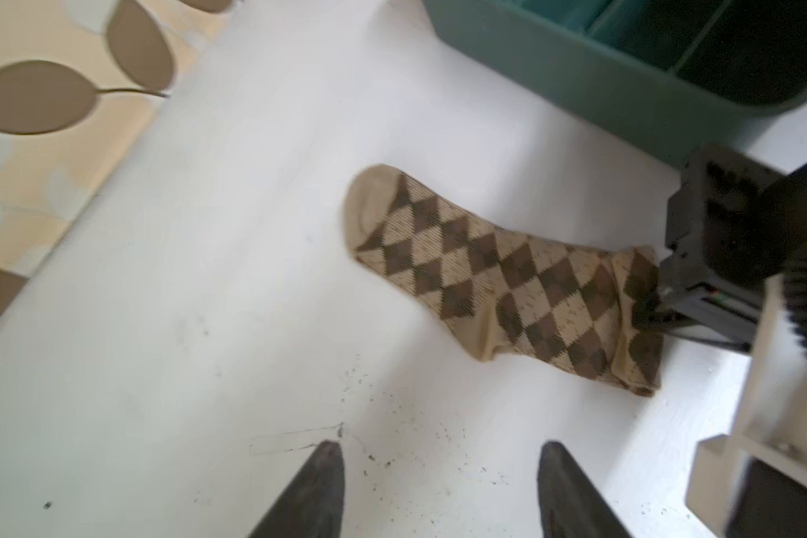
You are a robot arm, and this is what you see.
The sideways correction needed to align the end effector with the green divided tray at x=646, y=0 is 163 mm right.
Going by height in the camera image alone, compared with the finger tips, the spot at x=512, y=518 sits lower.
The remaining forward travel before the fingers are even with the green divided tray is 275 mm.
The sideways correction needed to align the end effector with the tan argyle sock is 63 mm right.
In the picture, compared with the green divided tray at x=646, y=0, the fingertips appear lower.
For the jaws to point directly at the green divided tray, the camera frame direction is up.
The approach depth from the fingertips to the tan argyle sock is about 165 mm.
